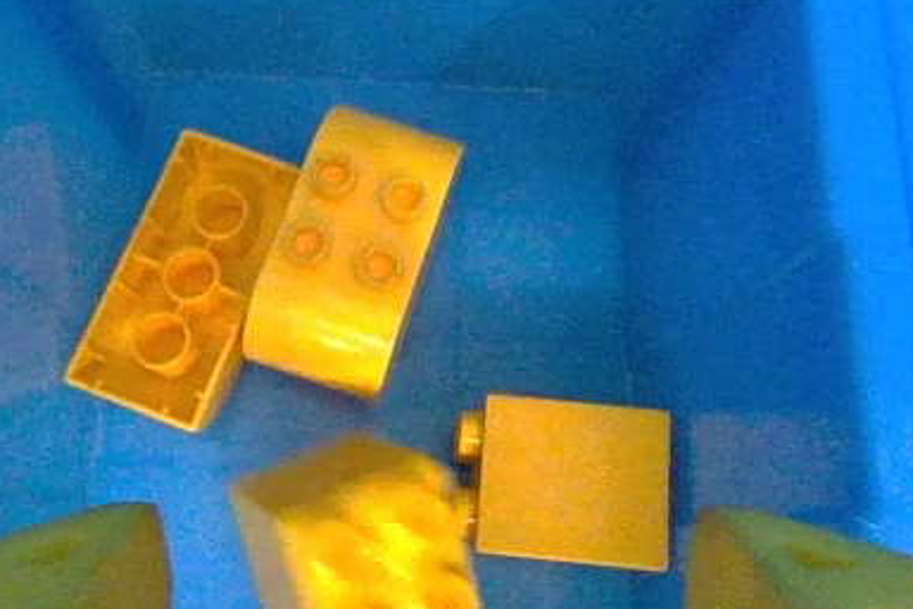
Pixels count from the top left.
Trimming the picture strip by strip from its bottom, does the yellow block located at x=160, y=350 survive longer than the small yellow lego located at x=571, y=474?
yes
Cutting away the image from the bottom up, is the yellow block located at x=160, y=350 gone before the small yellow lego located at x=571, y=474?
no
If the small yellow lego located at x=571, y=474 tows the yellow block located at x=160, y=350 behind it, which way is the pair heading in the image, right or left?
right
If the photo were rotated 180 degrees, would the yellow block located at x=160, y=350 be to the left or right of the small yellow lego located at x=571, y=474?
right
